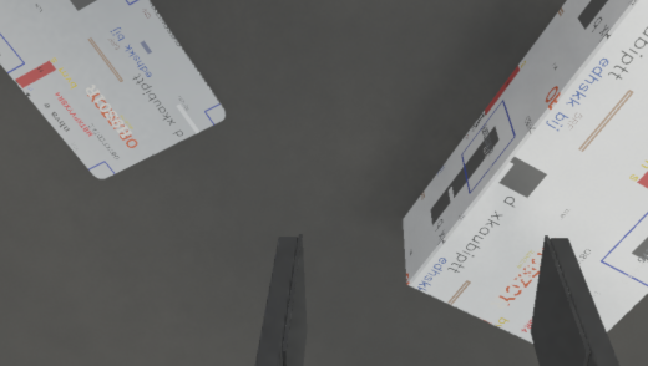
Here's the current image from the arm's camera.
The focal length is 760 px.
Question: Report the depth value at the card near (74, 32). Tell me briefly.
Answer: The card near (74, 32) sits about 24.0 centimetres away.

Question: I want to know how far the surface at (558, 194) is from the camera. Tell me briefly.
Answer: 21.8 centimetres, roughly.

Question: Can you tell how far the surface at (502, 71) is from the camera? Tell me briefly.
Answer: The camera is 24.0 centimetres from the surface at (502, 71).

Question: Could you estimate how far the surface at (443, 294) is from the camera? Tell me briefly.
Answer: It's 24.0 centimetres away.

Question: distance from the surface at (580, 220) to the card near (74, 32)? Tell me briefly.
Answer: Approximately 16.5 centimetres.

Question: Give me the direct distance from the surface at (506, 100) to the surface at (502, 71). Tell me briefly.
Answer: About 1.2 centimetres, straight-line.

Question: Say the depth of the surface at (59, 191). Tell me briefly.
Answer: I'd estimate 27.3 centimetres.

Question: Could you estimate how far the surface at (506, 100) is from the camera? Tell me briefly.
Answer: It's 23.3 centimetres away.

